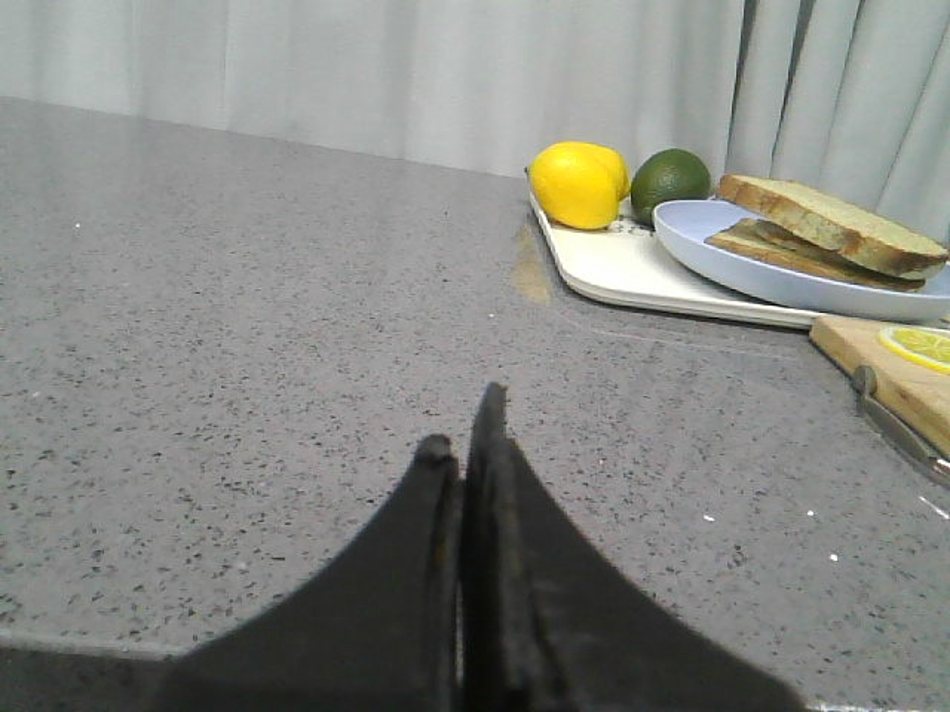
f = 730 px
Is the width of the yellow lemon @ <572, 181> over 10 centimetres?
Nope
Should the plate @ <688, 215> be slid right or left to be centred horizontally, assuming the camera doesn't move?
Left
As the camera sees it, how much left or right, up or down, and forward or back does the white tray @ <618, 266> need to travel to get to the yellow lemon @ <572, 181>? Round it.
Left 3 centimetres, up 7 centimetres, forward 5 centimetres
